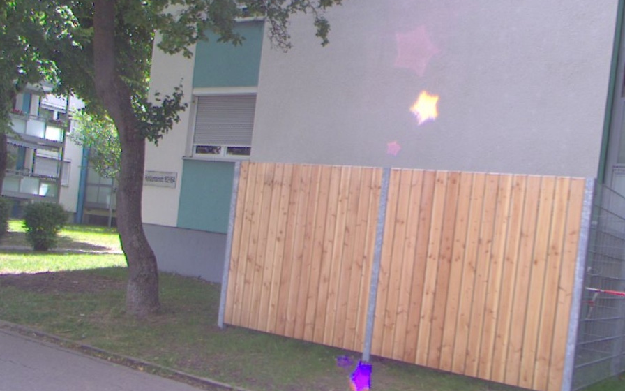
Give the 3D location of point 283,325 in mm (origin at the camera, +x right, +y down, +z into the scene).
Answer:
(-320, 1412, 7691)

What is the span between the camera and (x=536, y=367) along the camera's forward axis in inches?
233

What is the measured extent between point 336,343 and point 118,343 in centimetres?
224

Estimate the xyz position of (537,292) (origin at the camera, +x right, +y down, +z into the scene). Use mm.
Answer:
(2034, 844, 6037)

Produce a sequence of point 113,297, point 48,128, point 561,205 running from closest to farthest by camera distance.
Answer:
point 561,205 → point 113,297 → point 48,128

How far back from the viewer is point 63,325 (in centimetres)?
774

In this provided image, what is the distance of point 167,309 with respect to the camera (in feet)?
29.9

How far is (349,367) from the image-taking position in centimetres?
677

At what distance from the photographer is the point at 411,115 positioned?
11367 mm

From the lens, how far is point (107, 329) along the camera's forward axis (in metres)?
7.76

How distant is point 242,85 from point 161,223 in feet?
10.8

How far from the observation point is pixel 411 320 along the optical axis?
22.1ft

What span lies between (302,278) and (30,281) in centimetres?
576

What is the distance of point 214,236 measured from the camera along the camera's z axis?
1383 centimetres

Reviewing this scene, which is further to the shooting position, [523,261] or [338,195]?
[338,195]

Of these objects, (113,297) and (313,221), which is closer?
(313,221)

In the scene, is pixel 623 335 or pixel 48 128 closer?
pixel 623 335

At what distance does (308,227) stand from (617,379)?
12.1 ft

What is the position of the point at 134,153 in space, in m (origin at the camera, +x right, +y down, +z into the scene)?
(-2.18, -0.47, 8.74)

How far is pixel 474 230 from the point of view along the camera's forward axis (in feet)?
21.2

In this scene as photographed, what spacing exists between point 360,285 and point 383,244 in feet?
1.63

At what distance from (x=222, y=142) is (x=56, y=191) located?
23784 mm

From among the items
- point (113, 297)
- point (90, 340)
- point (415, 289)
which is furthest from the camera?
point (113, 297)
